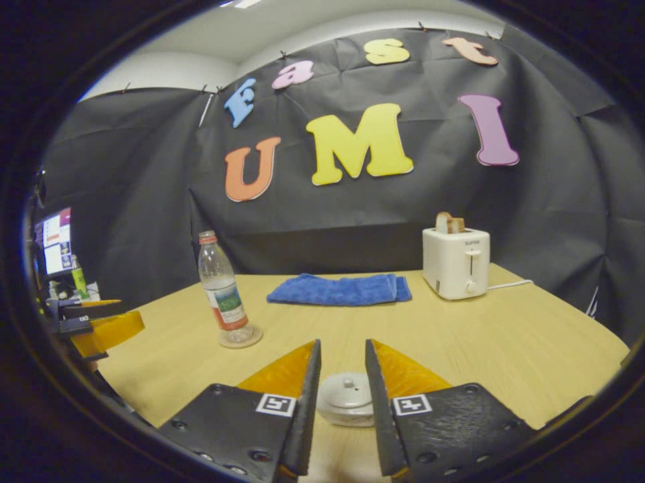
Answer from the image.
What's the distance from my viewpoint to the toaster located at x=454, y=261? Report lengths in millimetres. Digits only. 394
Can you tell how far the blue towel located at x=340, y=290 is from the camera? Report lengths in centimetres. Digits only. 53.9
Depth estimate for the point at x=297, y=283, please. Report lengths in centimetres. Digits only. 61.1
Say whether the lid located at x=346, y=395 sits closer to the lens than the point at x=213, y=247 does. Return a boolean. True
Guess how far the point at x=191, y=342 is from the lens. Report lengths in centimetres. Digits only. 32.6
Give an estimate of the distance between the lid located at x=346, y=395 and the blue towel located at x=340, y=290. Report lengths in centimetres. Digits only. 40.2
